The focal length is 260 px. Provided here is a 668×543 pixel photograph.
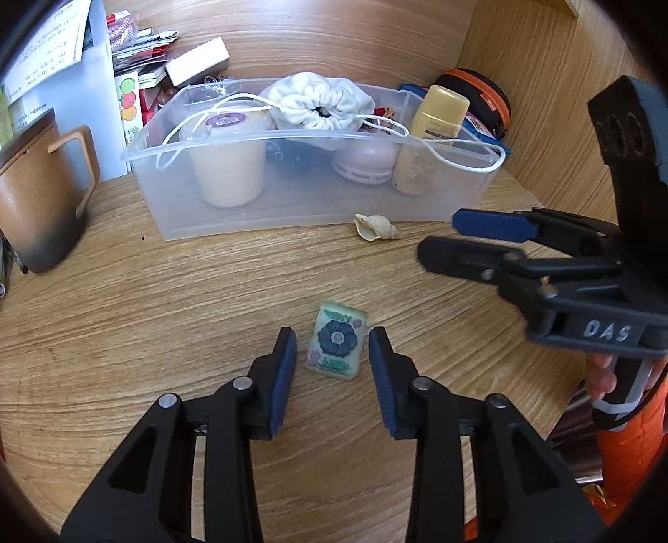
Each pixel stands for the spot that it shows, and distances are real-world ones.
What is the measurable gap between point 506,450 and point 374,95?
0.316 metres

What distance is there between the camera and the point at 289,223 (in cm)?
17.5

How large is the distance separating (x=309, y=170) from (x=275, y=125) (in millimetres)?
50

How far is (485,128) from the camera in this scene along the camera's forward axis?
31.2cm

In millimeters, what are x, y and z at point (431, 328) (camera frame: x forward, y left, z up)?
(148, -60, -36)

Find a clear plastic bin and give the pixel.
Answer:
(175, 217)

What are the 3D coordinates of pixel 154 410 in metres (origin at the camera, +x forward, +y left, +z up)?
(0.056, 0.056, -0.044)

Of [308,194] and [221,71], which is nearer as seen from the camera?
[308,194]

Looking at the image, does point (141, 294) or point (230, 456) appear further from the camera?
point (141, 294)

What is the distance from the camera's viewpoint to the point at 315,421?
10.6 cm

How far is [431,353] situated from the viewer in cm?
13.7

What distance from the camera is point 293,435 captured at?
100mm

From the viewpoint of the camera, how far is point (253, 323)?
0.132m

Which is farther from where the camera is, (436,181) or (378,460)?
(436,181)

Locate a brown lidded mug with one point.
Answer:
(40,188)

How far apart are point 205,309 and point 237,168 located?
81 mm

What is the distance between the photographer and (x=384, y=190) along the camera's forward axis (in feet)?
0.552

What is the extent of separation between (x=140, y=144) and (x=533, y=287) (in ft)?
0.682

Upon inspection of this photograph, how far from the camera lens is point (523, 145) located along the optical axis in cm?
30.8
